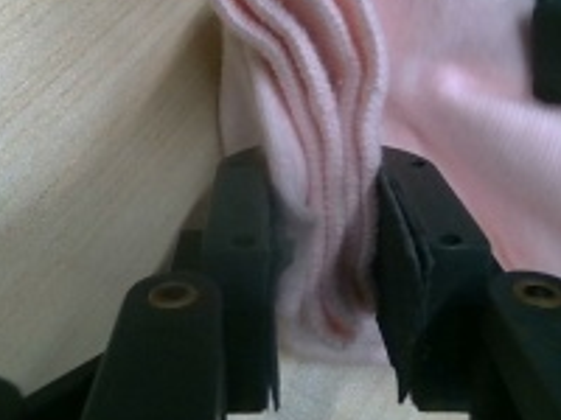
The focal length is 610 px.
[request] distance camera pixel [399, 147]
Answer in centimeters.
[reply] 9.3
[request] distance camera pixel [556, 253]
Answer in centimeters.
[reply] 9.7
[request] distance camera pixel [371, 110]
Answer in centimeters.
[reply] 8.2
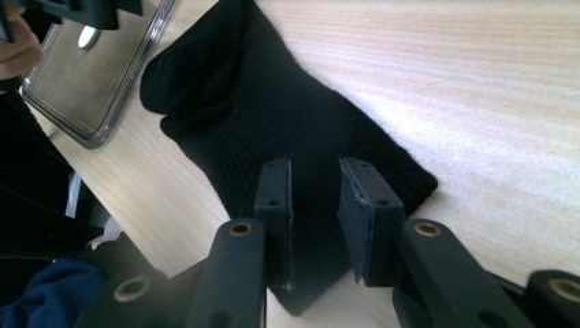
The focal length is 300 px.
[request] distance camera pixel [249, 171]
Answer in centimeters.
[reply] 13.5
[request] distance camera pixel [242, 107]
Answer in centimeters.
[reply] 15.9
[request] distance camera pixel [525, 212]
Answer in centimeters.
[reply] 8.7
